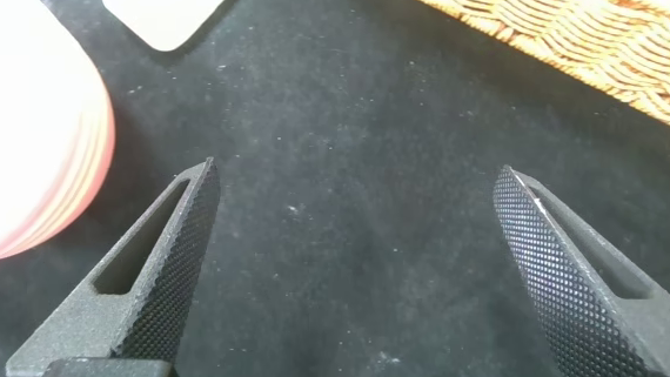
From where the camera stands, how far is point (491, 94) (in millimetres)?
214

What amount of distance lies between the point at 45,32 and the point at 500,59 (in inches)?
9.21

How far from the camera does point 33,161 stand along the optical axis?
168 millimetres

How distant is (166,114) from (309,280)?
0.448 ft

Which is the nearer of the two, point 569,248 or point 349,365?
point 569,248

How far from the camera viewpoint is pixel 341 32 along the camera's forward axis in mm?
232

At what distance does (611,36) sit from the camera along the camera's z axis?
0.567ft

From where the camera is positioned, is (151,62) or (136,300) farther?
(151,62)

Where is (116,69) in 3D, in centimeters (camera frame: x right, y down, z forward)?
(-14.4, -7.8, 24.8)

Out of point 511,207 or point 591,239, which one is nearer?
point 591,239

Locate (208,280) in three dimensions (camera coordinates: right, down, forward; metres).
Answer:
(-0.072, 0.052, 0.215)

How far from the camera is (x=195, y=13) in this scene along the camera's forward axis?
246 mm

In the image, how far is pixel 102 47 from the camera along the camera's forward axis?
25.3 cm

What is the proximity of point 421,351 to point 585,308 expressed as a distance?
12.7 centimetres

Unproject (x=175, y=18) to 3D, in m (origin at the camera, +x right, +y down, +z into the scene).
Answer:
(-0.104, -0.111, 0.246)

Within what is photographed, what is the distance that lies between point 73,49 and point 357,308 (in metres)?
0.20

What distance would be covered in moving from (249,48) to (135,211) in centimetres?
12.2

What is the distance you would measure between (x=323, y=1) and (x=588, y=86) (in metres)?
0.16

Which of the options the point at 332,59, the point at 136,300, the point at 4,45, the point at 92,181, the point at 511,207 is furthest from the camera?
the point at 332,59

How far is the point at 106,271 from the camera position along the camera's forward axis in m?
0.08

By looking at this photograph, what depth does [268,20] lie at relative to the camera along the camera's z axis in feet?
0.79

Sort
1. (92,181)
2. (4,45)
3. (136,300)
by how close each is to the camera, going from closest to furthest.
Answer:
(136,300), (4,45), (92,181)

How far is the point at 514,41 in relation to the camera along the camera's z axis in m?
0.21
